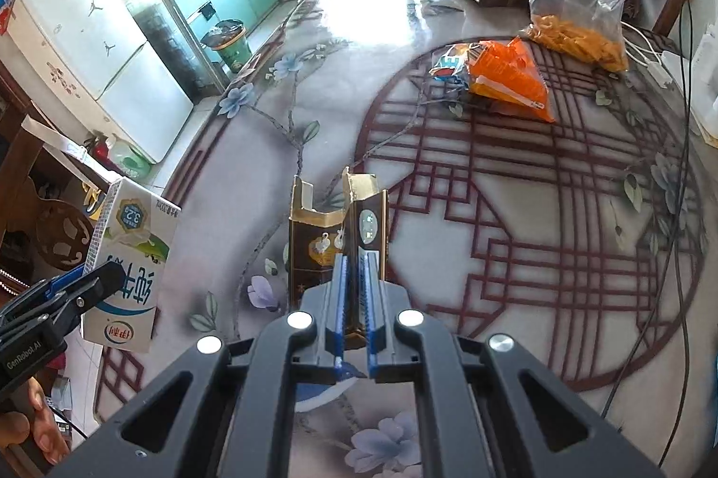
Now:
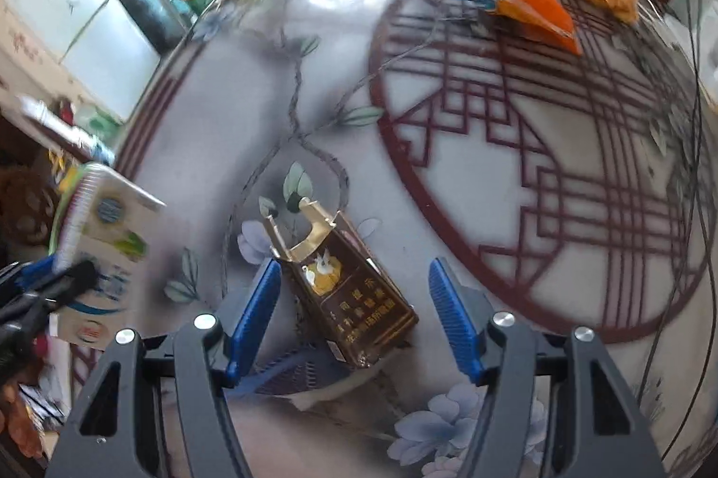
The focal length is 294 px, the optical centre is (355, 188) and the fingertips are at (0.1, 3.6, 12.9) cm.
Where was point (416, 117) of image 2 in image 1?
[388, 200]
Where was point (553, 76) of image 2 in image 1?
[520, 150]
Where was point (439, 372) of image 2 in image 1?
[388, 399]
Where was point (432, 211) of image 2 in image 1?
[391, 277]
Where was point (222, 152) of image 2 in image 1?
[238, 220]
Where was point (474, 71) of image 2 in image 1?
[444, 154]
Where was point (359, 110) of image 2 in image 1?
[344, 194]
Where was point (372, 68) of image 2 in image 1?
[358, 156]
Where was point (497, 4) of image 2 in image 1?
[470, 87]
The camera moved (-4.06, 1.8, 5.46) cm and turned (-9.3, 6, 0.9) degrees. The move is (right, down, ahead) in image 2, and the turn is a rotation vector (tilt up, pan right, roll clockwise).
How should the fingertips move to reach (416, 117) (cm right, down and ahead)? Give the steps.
Match in image 1: (388, 200)
Lens distortion: small
Corrected for the turn = (388, 200) rotated by (9.3, -6, -0.9) degrees = (357, 152)
Disparity in x = 357 − 416 = -59 px
Pixels from centre = 357 − 355 = 2 px
Depth = (focal length × move right − pixels from centre × move ahead) / disparity = (294 × (-4.06) − 2 × 5.46) / (-59) = (-1193.64 − 10.92) / (-59) = -1204.56 / (-59) = 20.4 cm
Right of the camera = (x − centre x) × depth / focal length = (416 − 355) × 20.4 / 294 = 4.2 cm
Down from the camera = (y − centre y) × depth / focal length = (117 − 188) × 20.4 / 294 = -4.9 cm
Offset = (right, down, depth) − fingertips = (4.2, -4.9, 20.4) − (0.1, 3.6, 12.9) = (4.1, -8.5, 7.5) cm
If I closed now, would that point be between the fingertips? no
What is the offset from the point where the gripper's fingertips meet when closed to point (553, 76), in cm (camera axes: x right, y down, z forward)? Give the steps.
Match in image 1: (520, 150)
Lens distortion: too large to triangulate
Estimated depth ≈ 19.9 cm
Right of the camera ≈ 17.2 cm
Down from the camera ≈ -9.7 cm
Offset = (right, down, depth) − fingertips = (17.2, -9.7, 19.9) − (0.1, 3.6, 12.9) = (17.1, -13.3, 7.0) cm
If I closed now, would that point be between the fingertips? no
